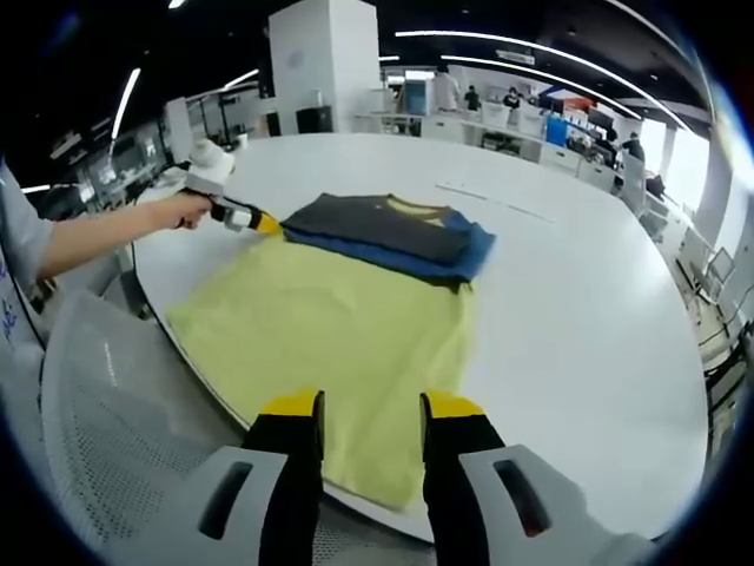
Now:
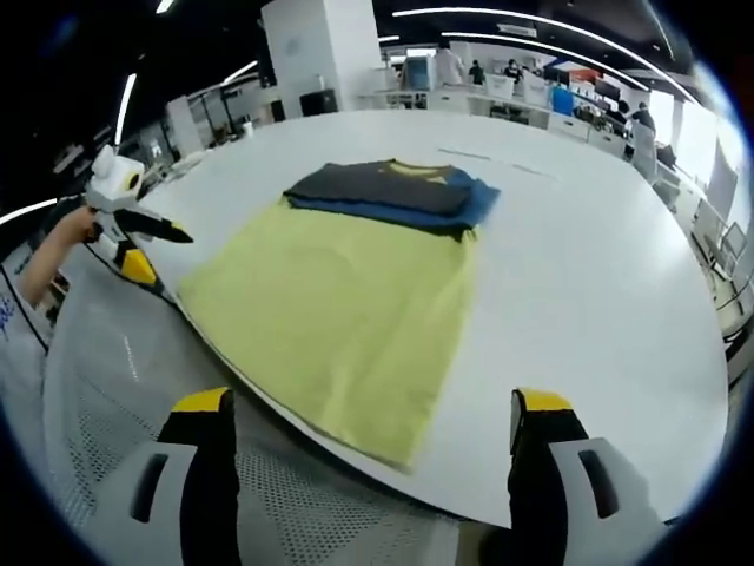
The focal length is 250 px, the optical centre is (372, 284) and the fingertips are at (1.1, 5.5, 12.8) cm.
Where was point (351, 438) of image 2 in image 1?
[353, 485]
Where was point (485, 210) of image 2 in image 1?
[482, 258]
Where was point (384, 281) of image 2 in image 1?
[383, 334]
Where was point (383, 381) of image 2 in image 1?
[384, 436]
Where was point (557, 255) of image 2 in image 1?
[549, 306]
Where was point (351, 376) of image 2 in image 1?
[353, 430]
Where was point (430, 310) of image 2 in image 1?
[429, 367]
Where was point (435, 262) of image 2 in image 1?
[432, 315]
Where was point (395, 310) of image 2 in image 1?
[394, 366]
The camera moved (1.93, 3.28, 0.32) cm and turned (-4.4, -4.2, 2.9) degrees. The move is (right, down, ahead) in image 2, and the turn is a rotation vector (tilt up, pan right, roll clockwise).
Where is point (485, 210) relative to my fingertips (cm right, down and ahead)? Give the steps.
Match in image 1: (482, 258)
Lens distortion: too large to triangulate
Depth by eye ≈ 29.3 cm
Right of the camera ≈ 14.8 cm
Down from the camera ≈ -9.6 cm
Offset = (right, down, depth) - fingertips = (14.8, -9.6, 29.3) - (1.1, 5.5, 12.8) = (13.7, -15.1, 16.5) cm
Would the fingertips close on that exact spot? no
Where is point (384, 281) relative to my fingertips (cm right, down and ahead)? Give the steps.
Match in image 1: (383, 334)
Lens distortion: small
Without the rotation = (383, 334) rotated by (4.4, 4.2, -2.9) degrees = (403, 313)
Disparity in y = 313 - 281 = 32 px
Pixels from centre = 313 - 284 = 29 px
Depth = (focal length · move down - pixels from centre · move ahead) / disparity = (250 · 3.28 - 29 · 0.32) / 32 = (820 - 9.28) / 32 = 810.72 / 32 = 25.3 cm
Right of the camera = (x - centre x) · depth / focal length = (384 - 372) · 25.3 / 250 = 1.2 cm
Down from the camera = (y - centre y) · depth / focal length = (281 - 284) · 25.3 / 250 = -0.3 cm
Offset = (right, down, depth) - fingertips = (1.2, -0.3, 25.3) - (1.1, 5.5, 12.8) = (0.1, -5.8, 12.5) cm
Would the fingertips close on that exact spot? no
